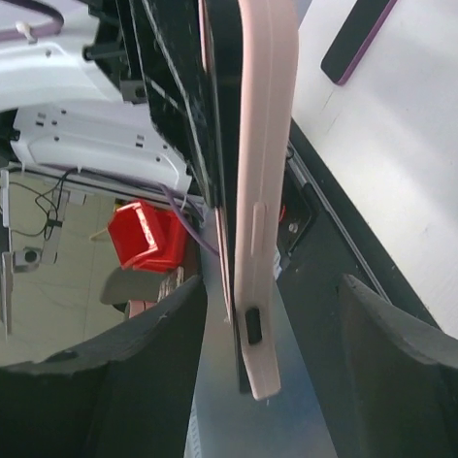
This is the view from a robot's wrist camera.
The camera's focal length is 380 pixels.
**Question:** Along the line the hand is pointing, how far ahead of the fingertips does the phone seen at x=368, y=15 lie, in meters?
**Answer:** 0.422

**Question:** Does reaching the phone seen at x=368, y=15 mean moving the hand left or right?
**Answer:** right

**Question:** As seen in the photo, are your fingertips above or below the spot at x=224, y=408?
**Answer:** above

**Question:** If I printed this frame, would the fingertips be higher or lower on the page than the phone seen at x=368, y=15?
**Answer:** lower

